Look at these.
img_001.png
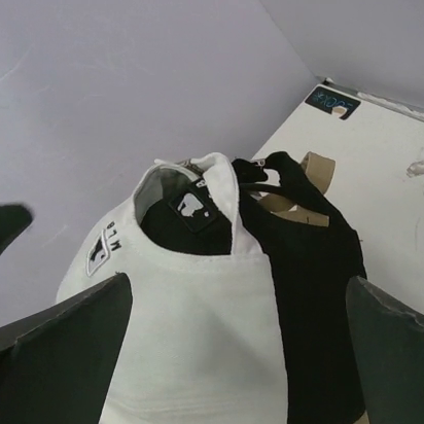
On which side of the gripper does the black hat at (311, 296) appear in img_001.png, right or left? right
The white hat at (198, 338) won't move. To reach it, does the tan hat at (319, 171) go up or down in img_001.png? down
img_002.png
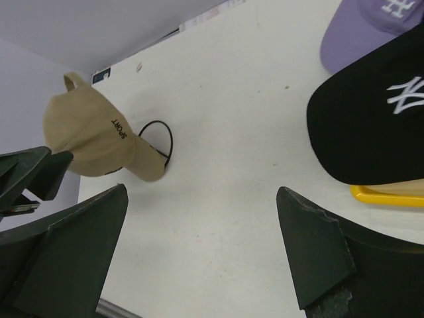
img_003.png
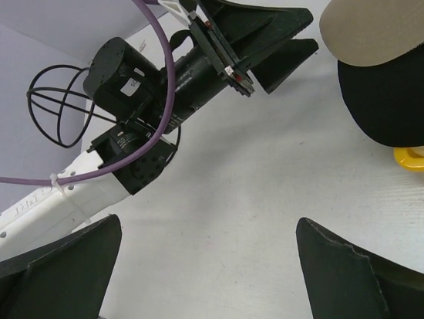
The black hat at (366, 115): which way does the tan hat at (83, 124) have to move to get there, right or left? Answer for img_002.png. right
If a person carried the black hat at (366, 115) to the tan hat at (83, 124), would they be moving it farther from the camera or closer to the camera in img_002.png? farther
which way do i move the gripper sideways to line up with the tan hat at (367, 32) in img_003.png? right
